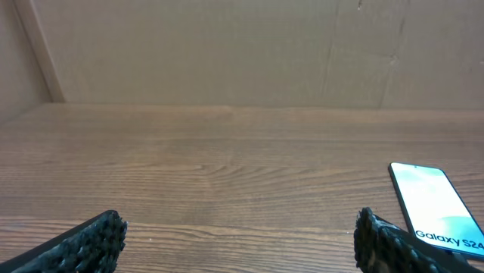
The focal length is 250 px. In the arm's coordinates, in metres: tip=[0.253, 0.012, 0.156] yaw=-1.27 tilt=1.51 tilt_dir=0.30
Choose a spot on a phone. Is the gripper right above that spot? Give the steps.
Phone: at (442, 224)
Going straight down, the gripper lands: below the image
Error right in the image ≈ 0.241 m
Error up in the image ≈ 0.133 m
Image right, in the arm's axes = (cos(yaw), sin(yaw)) = (cos(-1.27), sin(-1.27)) = (0.296, -0.955)
Image up, in the arm's axes = (-sin(yaw), cos(yaw)) = (0.955, 0.296)
Move = error right × image right + error up × image up = 0.241 × (0.296, -0.955) + 0.133 × (0.955, 0.296) = (0.198, -0.191) m
Goal = tip + move = (0.253, 0.012) + (0.198, -0.191) = (0.451, -0.179) m
Length of the move = √(0.198² + (-0.191)²) = 0.275 m
Lined up (within 0.02 m)? 0.275 ≥ 0.02, so no
